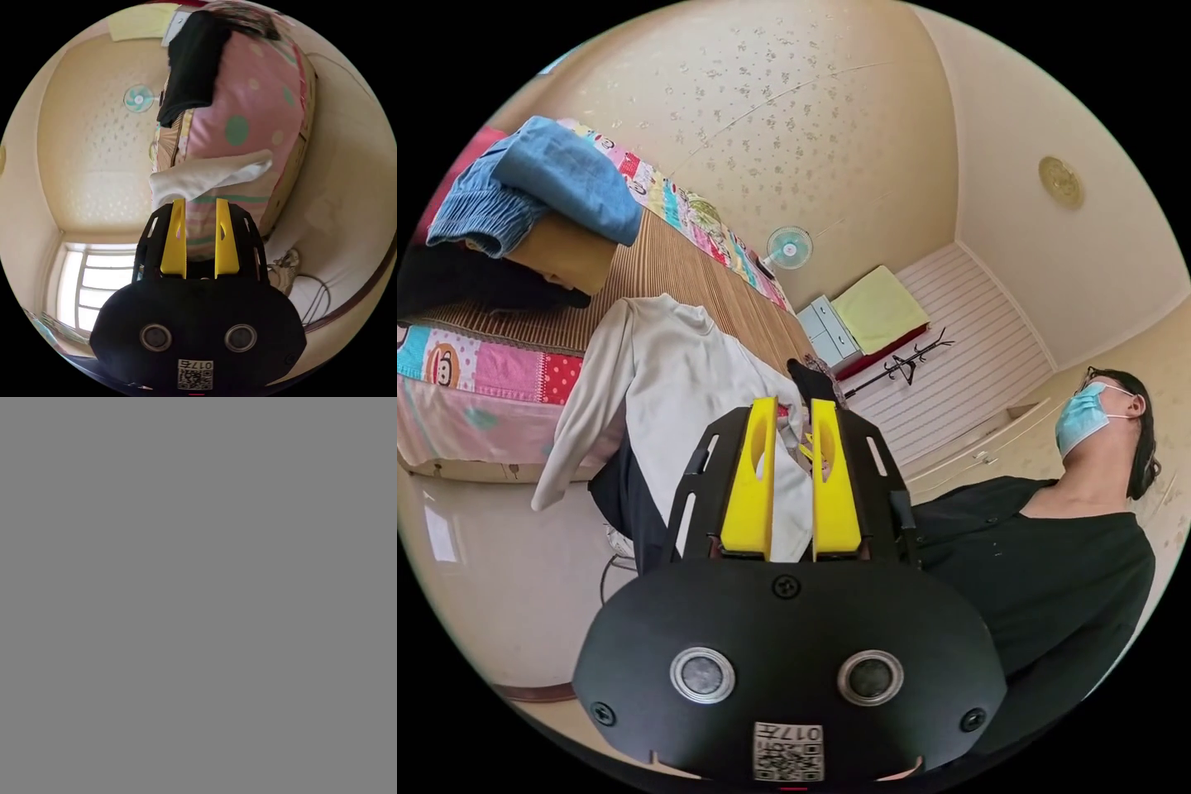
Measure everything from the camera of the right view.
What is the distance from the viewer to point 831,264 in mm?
2449

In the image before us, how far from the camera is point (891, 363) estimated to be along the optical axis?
279.1cm

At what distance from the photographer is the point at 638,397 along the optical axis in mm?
361

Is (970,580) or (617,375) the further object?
(617,375)

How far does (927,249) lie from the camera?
258.0 cm

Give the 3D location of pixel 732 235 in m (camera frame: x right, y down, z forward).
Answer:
(-0.548, -1.418, 1.607)

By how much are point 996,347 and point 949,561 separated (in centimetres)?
328.9

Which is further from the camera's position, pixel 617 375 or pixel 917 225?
pixel 917 225

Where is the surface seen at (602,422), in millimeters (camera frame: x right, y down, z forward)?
(-355, 31, 338)

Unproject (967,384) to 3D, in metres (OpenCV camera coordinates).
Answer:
(2.119, -0.250, 2.446)

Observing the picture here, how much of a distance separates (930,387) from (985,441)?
115.2cm

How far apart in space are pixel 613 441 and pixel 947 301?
3559 mm

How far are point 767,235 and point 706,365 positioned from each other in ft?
6.411

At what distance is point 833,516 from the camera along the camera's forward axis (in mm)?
69

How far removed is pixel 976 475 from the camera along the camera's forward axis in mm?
1134

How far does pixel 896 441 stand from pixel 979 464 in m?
1.557

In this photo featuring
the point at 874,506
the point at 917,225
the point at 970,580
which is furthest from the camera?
the point at 917,225

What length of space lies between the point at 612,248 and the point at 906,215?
3.023 meters

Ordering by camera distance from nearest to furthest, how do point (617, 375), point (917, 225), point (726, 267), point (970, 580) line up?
point (970, 580) < point (617, 375) < point (726, 267) < point (917, 225)

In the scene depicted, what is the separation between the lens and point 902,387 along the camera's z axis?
9.148ft

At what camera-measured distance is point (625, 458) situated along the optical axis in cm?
34.7

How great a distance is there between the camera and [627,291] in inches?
18.00

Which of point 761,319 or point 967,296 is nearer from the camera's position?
point 761,319
